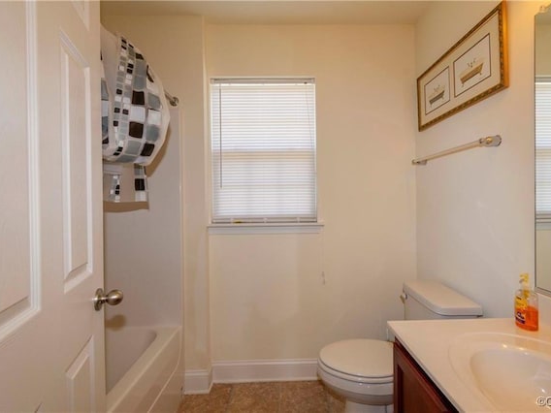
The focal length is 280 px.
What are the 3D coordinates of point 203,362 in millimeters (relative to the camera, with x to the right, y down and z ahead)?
(-465, 1008, 1809)

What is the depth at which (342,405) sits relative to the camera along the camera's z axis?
1641mm

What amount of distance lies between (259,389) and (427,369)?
1404 millimetres

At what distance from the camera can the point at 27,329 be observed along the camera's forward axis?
1.78 ft

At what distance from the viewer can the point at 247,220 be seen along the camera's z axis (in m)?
1.90

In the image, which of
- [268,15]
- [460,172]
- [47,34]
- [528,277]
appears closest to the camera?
[47,34]

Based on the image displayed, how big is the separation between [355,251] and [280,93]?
47.4 inches

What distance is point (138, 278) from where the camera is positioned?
1797 mm

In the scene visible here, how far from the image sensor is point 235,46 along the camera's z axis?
1872 millimetres

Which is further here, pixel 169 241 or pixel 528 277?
pixel 169 241

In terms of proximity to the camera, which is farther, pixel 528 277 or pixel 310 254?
pixel 310 254

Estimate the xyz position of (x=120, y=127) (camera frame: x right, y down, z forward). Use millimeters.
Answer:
(-635, -326, 1165)

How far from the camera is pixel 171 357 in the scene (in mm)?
1602

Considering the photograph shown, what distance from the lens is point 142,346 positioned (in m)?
1.76

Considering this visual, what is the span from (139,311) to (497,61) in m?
2.29

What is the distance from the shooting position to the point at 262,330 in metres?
1.89

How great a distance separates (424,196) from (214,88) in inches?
61.9

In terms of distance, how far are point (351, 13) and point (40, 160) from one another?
6.16 feet

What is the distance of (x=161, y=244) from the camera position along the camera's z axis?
5.84 feet

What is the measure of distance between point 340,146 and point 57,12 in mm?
1537

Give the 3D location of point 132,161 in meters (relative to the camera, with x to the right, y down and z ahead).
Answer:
(-0.66, -0.21, 1.30)

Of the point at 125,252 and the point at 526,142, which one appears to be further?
the point at 125,252

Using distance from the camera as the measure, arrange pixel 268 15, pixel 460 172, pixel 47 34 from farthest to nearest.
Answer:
pixel 268 15 > pixel 460 172 > pixel 47 34
